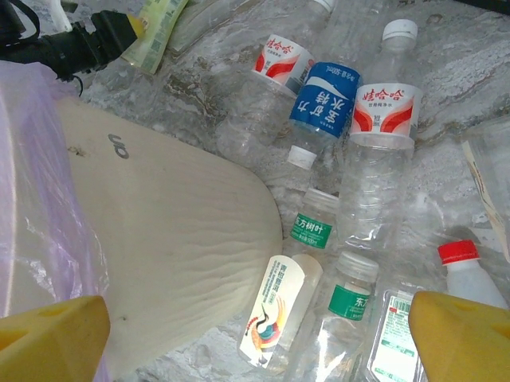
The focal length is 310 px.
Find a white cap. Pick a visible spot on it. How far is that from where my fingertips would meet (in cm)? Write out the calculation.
Where the fingertips would meet: at (259, 309), depth ≈ 9.3 cm
White cap: at (406, 28), depth ≈ 30.3 cm
Ahead = object depth − fingertip depth = 30.3 − 9.3 = 21.0 cm
Right of the fingertips ≈ 14.7 cm
Down from the fingertips ≈ -19.6 cm
Total distance = √(ahead² + right² + down²) = √(21.0² + 14.7² + (-19.6)²) = 32.3 cm
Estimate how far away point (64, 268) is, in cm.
15.4
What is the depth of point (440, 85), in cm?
31.9
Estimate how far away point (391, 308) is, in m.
0.279
